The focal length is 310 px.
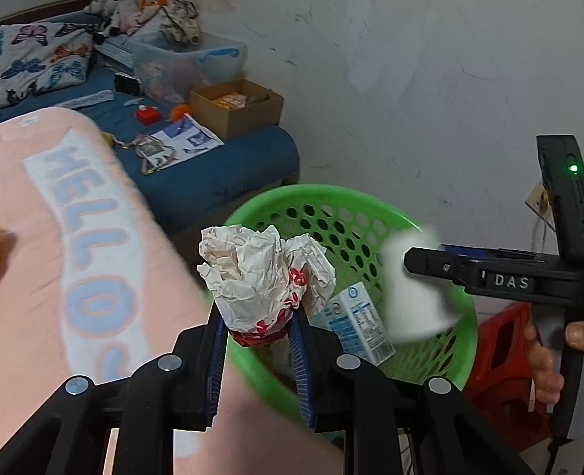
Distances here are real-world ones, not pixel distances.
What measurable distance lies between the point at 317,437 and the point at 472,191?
79.6cm

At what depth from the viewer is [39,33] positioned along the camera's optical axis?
0.892 meters

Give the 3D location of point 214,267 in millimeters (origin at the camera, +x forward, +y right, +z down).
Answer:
(102, -27, 10)

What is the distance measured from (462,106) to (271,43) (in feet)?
2.186

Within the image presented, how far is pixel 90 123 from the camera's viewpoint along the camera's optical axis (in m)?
0.357

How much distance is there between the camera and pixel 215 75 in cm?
96.6

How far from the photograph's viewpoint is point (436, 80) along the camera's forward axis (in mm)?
664

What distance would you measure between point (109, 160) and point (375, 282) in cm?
36.7

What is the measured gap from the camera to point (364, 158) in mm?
928

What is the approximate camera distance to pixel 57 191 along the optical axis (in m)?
0.249

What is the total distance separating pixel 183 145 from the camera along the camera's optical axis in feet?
2.794

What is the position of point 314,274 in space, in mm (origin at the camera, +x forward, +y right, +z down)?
(118, 9, 14)

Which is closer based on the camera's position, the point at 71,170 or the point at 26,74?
the point at 71,170

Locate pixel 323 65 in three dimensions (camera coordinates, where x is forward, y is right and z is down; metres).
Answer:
(0.848, 0.111, -0.535)

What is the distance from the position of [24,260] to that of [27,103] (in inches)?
54.40

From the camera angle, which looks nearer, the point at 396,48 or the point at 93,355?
the point at 93,355

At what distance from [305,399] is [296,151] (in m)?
1.027

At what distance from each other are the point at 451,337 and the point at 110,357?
307mm

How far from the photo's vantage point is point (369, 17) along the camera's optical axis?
2.211 feet

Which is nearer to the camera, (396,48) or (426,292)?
(426,292)

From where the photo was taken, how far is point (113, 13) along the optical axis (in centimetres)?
111.6

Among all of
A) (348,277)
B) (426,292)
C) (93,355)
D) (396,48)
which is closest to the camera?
(93,355)

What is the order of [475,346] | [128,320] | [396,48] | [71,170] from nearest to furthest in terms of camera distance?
[128,320] → [475,346] → [71,170] → [396,48]
